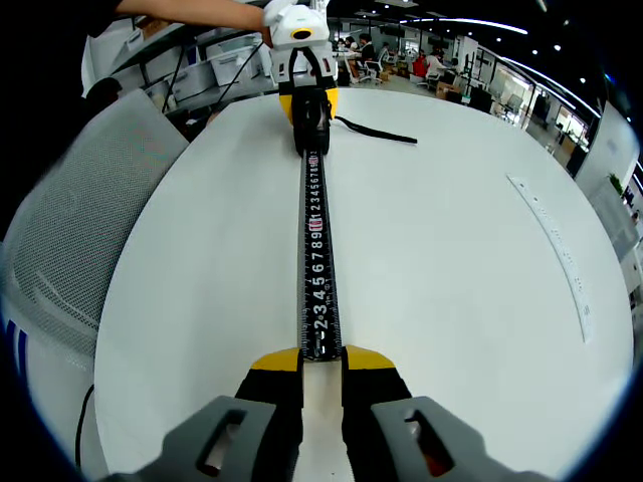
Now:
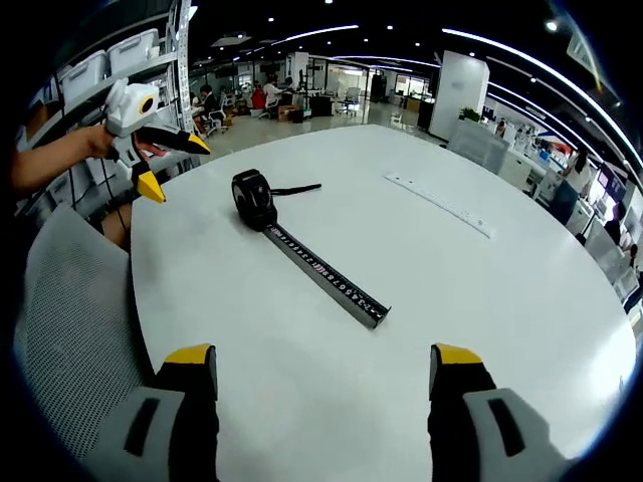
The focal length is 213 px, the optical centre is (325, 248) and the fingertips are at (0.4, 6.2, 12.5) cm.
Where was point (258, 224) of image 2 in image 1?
[300, 145]
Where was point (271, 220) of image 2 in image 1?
[320, 147]
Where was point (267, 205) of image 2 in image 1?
[318, 126]
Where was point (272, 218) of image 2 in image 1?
[322, 145]
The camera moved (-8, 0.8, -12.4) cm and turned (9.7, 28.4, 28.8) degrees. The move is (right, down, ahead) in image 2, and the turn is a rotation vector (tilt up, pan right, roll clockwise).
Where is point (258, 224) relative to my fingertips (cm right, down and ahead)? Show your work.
In image 1: (300, 145)
Lens distortion: small
Without the rotation = (300, 145) rotated by (-9.7, -28.4, -28.8) degrees = (134, 224)
Shift in x = 134 - 258 = -124 px
Pixels from centre = 134 - 325 = -191 px
Depth = (focal length × move right - pixels from centre × move ahead) / shift = (213 × (-8) - (-191) × (-12.4)) / (-124) = (-1704 - 2368.4) / (-124) = -4072.4 / (-124) = 32.8 cm
Right of the camera ≈ -10.6 cm
Down from the camera ≈ -3.9 cm
Offset = (right, down, depth) - fingertips = (-10.6, -3.9, 32.8) - (0.4, 6.2, 12.5) = (-11.0, -10.1, 20.3) cm
Would the fingertips close on that exact spot? no
